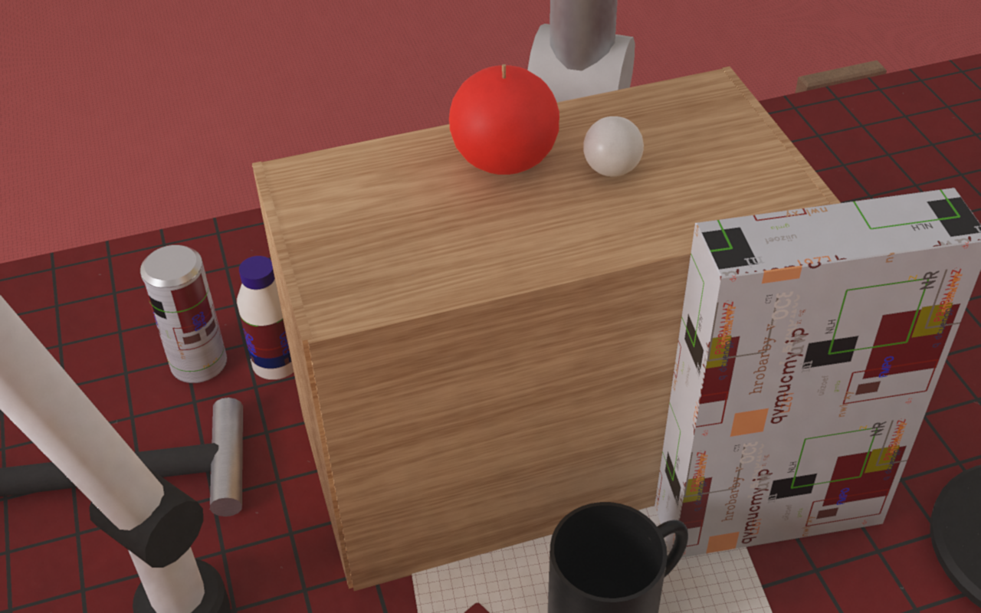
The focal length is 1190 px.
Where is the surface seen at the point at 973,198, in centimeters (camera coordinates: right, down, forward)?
(52.3, -11.7, 128.4)

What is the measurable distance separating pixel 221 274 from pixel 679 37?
85.46 inches

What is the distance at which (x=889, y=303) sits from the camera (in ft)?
2.590

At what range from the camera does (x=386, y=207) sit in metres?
0.839

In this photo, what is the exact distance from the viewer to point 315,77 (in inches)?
119.27

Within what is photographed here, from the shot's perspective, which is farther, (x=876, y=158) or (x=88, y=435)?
(x=876, y=158)

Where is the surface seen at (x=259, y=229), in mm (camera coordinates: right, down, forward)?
(-247, -82, 1266)

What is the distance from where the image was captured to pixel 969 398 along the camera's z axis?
1088 millimetres

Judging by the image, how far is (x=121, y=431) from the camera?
107.6 centimetres

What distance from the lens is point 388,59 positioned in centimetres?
308.0

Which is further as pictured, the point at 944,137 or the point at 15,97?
the point at 15,97

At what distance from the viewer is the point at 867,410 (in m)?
0.872

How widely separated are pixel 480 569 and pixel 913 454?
1.302ft

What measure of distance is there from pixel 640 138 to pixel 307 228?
24.2 centimetres

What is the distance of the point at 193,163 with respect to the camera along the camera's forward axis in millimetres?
2788

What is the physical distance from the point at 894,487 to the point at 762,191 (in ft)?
0.934
